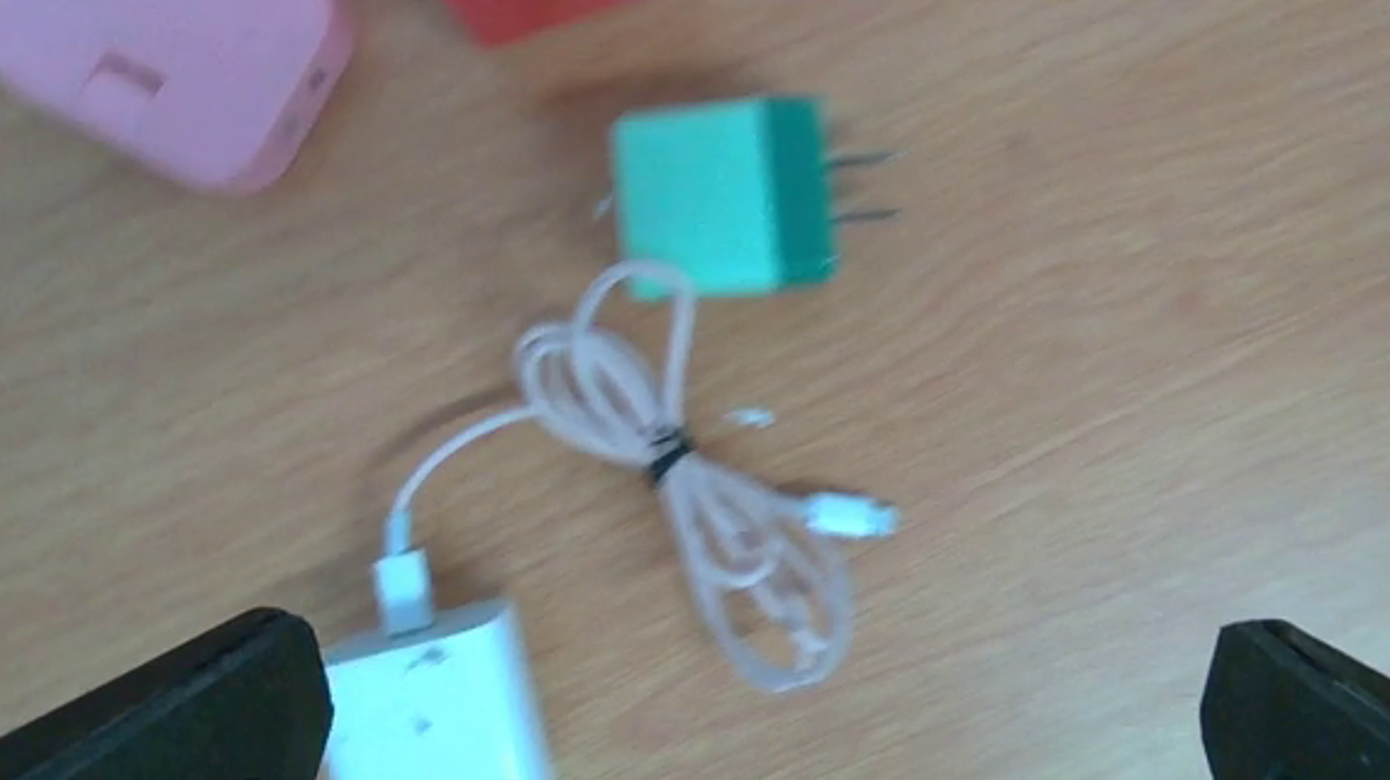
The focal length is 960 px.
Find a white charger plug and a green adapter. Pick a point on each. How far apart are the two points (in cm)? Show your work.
White charger plug: at (440, 756), depth ≈ 19.3 cm
Green adapter: at (727, 179), depth ≈ 19.9 cm
Gap in the image plane ≈ 13.2 cm
Depth gap = 19.9 − 19.3 = 0.6 cm
Distance = √(gap in the image plane² + depth gap²) = √(13.2² + 0.6²) = 13.2 cm
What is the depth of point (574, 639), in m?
0.22
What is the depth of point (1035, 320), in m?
0.23
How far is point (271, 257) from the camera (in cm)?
22.1
